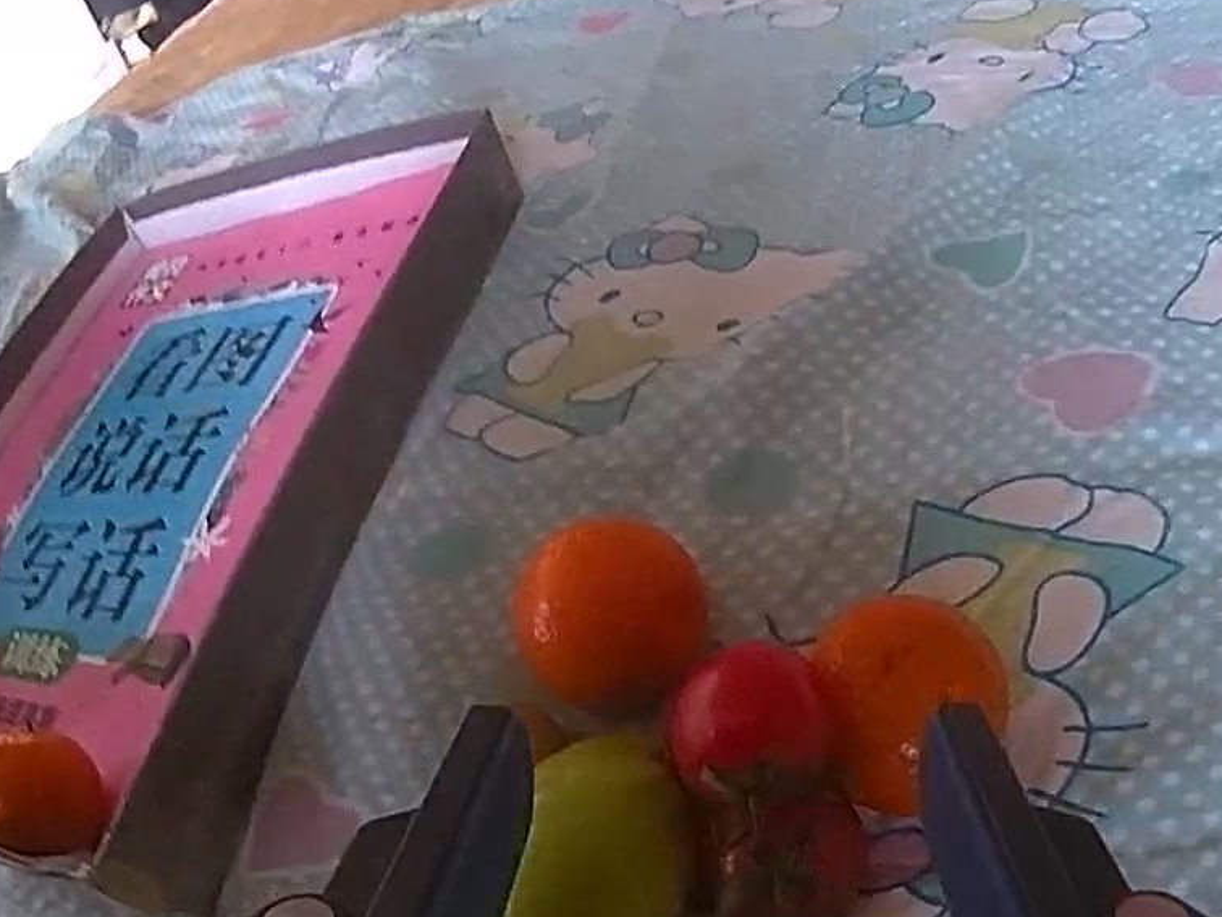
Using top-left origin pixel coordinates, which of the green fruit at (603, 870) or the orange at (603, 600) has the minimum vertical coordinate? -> The orange.
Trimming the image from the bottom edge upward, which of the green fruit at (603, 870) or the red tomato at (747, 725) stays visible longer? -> The red tomato.
